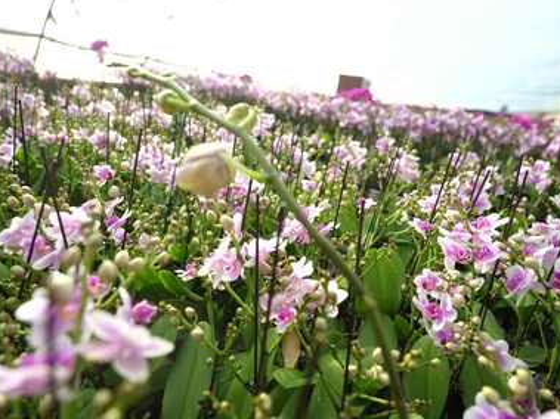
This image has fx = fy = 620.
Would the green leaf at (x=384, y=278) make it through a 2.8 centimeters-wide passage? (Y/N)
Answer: N
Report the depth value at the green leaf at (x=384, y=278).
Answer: Approximately 87.0 centimeters
